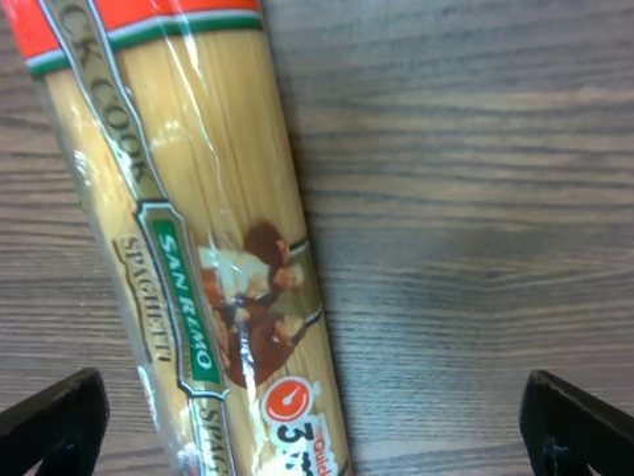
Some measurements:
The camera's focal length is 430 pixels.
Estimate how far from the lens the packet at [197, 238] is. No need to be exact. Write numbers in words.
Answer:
fourteen centimetres
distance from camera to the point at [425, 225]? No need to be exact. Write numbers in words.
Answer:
eighteen centimetres
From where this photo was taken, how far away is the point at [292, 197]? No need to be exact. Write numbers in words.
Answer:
sixteen centimetres
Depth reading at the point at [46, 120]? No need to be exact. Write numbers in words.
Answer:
seventeen centimetres
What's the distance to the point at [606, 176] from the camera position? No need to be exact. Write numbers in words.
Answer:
seventeen centimetres
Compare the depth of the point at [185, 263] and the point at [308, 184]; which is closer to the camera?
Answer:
the point at [185, 263]
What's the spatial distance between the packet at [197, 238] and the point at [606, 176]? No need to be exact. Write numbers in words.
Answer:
sixteen centimetres
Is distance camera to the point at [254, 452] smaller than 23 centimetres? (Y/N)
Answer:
Y
